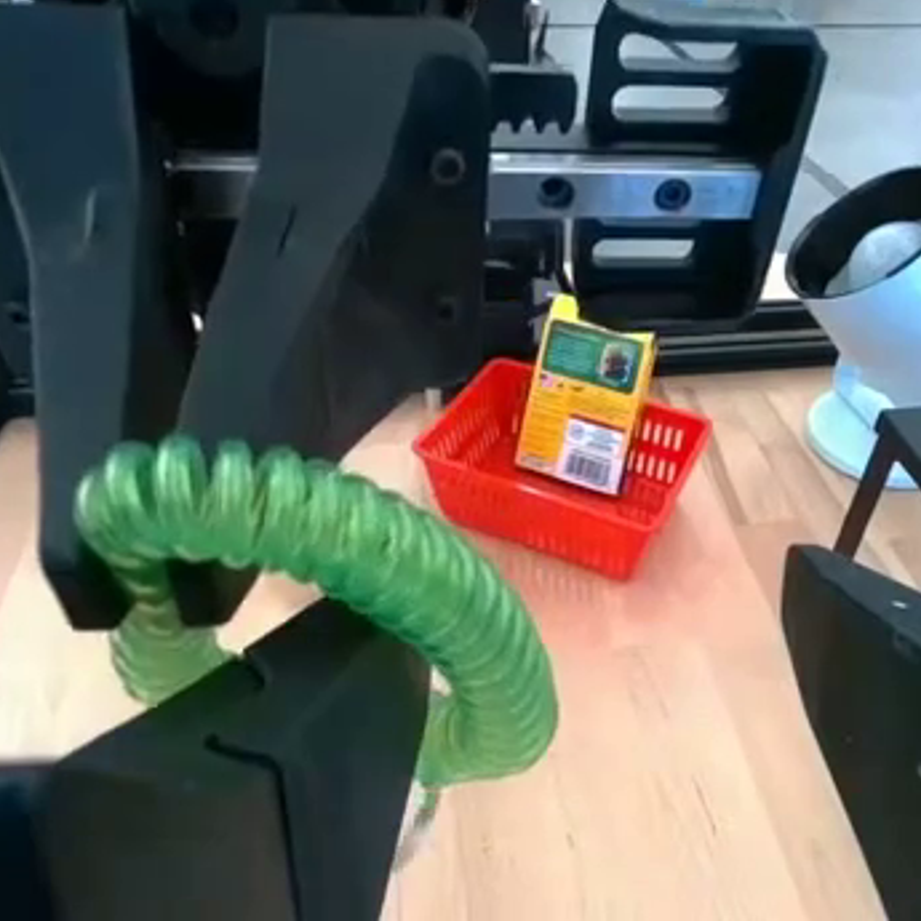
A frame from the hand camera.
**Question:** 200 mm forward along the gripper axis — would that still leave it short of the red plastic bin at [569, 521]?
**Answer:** yes

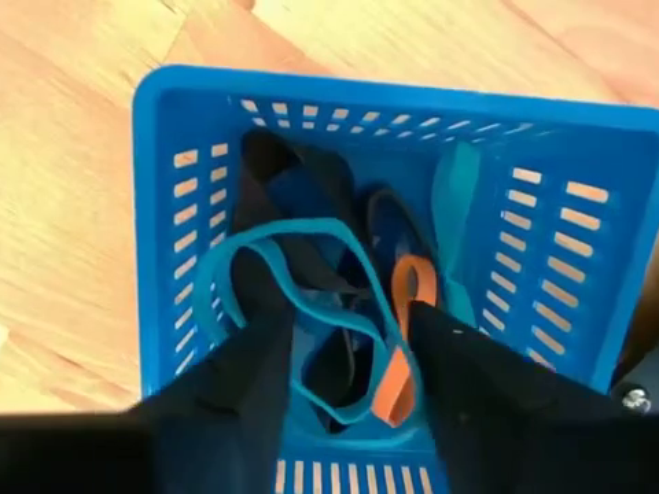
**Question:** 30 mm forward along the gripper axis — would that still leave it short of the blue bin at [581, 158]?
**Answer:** no

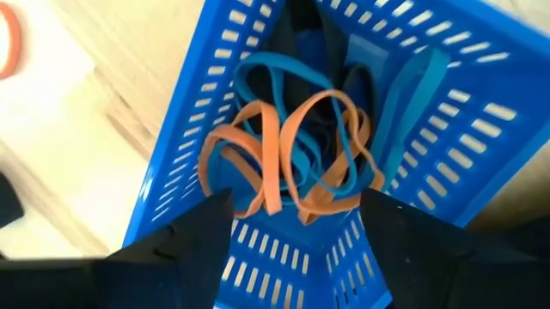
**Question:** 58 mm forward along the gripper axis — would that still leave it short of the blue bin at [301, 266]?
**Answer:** no

